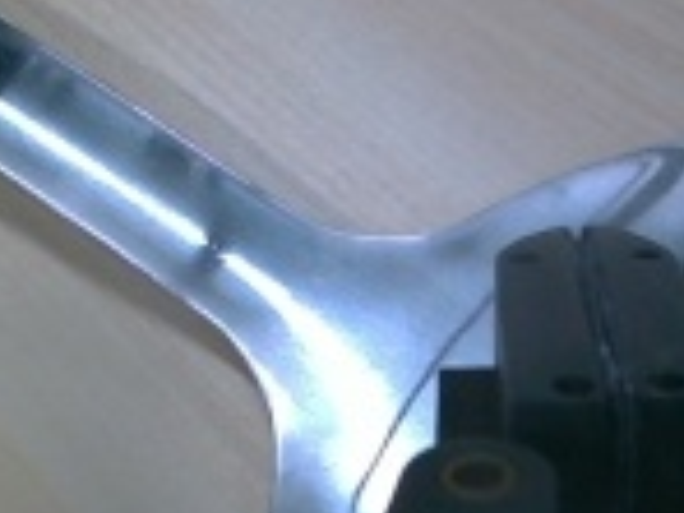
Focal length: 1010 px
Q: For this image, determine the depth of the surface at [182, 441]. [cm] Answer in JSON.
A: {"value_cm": 12.4}
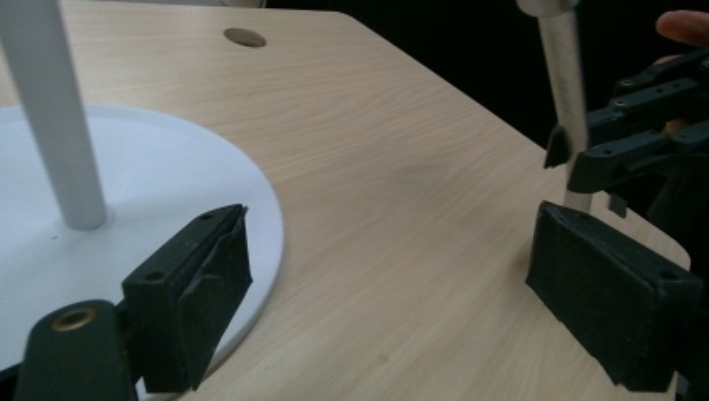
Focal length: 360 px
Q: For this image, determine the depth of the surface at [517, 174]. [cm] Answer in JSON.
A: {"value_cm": 40.8}
